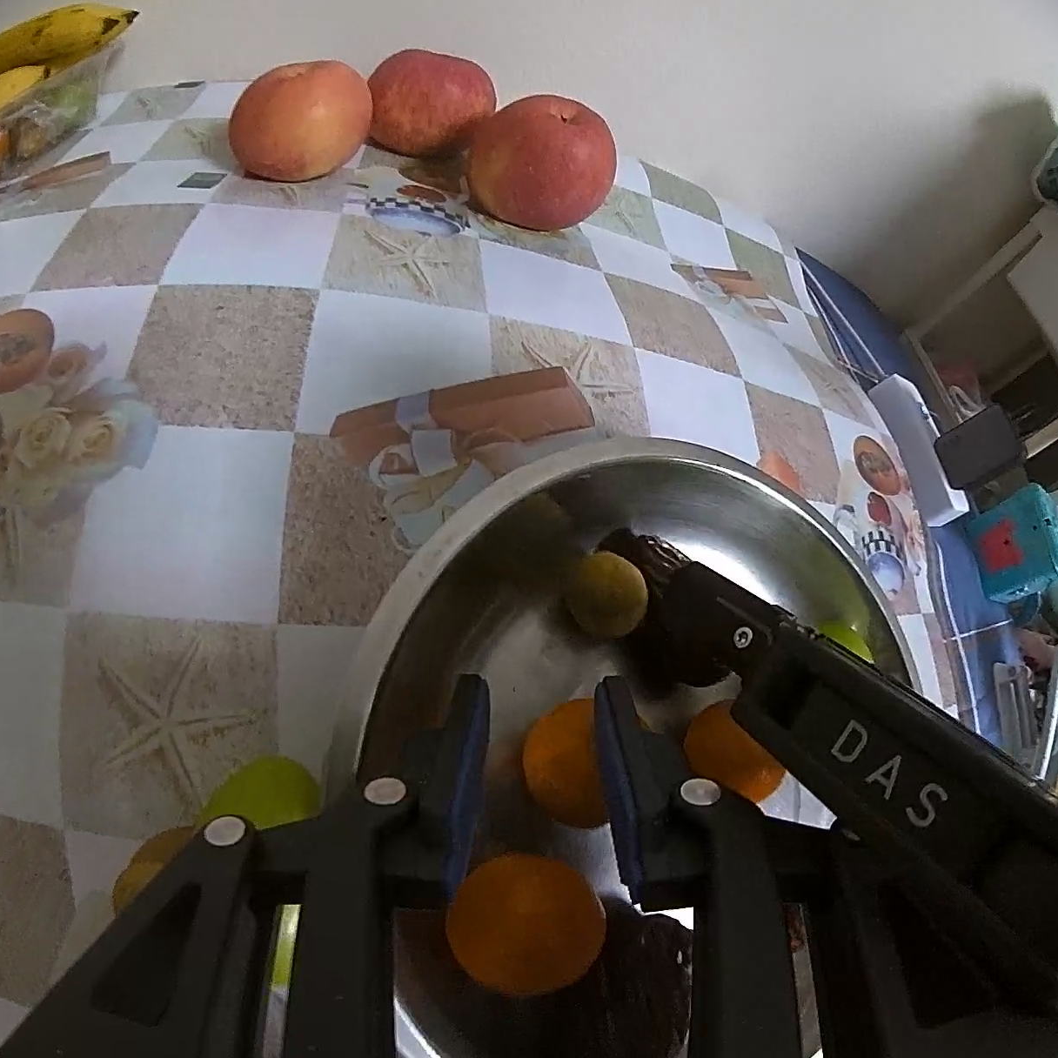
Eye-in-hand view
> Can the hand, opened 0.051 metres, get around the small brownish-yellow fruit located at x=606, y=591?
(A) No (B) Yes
B
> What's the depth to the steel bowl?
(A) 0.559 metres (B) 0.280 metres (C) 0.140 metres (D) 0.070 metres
C
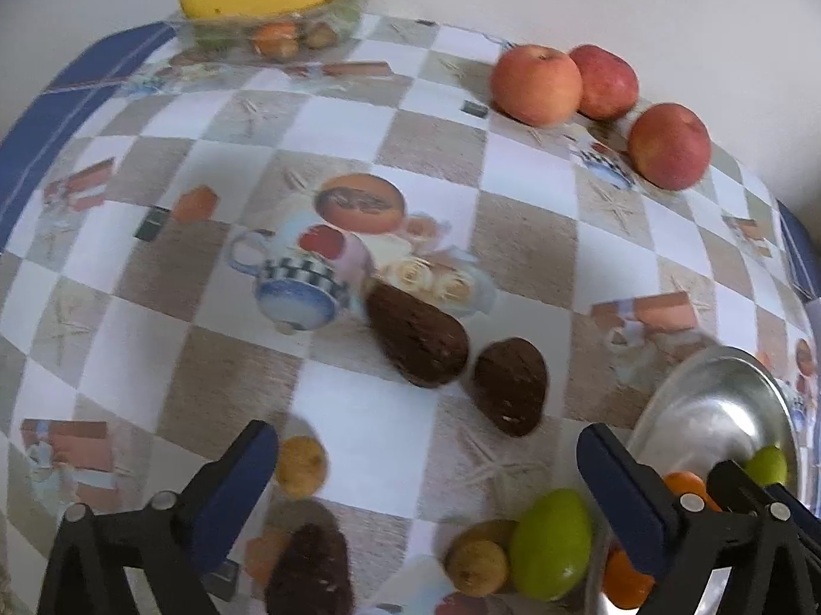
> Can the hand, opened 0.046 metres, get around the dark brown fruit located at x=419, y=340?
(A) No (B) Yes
B
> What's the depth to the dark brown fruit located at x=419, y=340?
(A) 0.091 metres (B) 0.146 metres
B
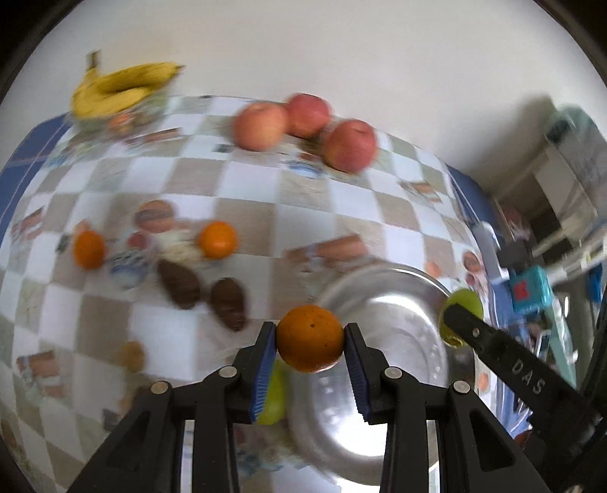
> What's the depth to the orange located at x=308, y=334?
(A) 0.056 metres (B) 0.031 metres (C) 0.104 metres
C
